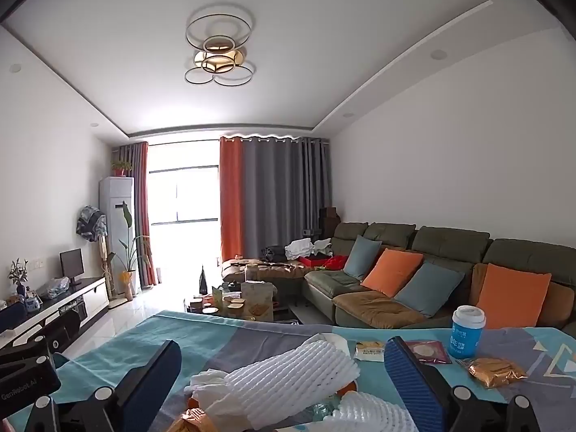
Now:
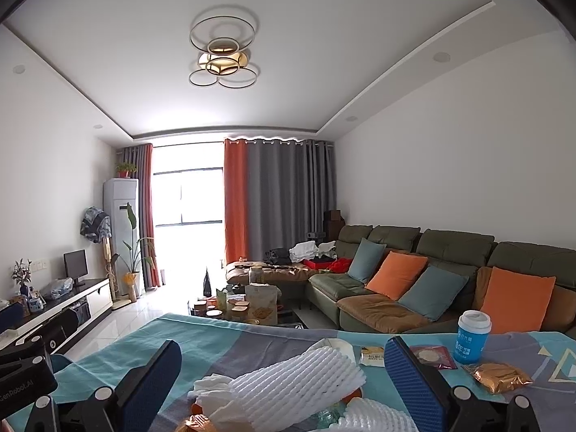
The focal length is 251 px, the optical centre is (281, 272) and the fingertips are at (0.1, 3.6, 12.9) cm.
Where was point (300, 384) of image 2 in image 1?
[295, 377]
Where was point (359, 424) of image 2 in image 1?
[353, 416]
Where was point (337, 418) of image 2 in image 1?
[332, 411]
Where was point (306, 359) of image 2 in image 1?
[301, 353]
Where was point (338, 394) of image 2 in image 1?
[333, 387]
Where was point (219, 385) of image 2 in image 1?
[215, 379]
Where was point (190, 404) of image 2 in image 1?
[186, 398]
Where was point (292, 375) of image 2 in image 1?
[287, 368]
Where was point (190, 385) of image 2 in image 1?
[187, 380]
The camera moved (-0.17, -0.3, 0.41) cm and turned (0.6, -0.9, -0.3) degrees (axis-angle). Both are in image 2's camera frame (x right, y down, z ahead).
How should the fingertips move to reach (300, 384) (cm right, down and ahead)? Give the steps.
In image 1: (295, 377)
Lens distortion: small
Without the rotation = (295, 377) rotated by (-0.6, 0.9, 0.3) degrees = (298, 380)
Disparity in y = 380 - 384 = -4 px, too small to triangulate
Depth: about 21.3 cm
Right of the camera: about 1.7 cm
Down from the camera: about 10.3 cm
From the fingertips = (right, down, depth) - fingertips = (1.7, 10.3, 21.3) - (0.1, 3.6, 12.9) = (1.6, 6.7, 8.4) cm
Is that point where the fingertips would close? no
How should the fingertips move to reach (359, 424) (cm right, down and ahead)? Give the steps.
In image 1: (353, 416)
Lens distortion: too large to triangulate
Depth: about 16.9 cm
Right of the camera: about 6.3 cm
Down from the camera: about 12.4 cm
From the fingertips = (right, down, depth) - fingertips = (6.3, 12.4, 16.9) - (0.1, 3.6, 12.9) = (6.2, 8.8, 4.0) cm
Is that point where the fingertips would close? no
